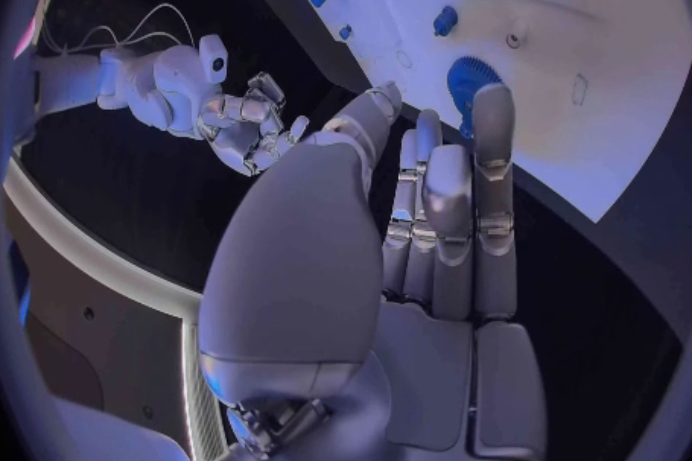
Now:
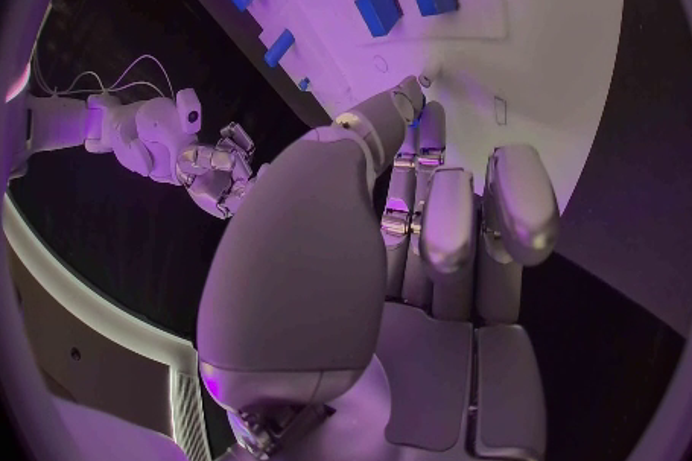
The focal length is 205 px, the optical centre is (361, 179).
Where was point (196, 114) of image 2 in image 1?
[222, 62]
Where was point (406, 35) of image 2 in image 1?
out of view
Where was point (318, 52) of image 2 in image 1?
out of view
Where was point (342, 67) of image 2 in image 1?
[398, 16]
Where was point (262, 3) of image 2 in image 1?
out of view
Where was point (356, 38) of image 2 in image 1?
out of view
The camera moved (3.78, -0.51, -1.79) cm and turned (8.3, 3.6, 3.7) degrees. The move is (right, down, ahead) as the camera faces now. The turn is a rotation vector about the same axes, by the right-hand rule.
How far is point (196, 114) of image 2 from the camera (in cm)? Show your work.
Match in image 1: (222, 62)
Lens distortion: too large to triangulate
Depth ≈ 24.6 cm
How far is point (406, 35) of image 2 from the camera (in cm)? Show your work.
Match in image 1: out of view, so can't triangulate
Depth ≈ 11.4 cm
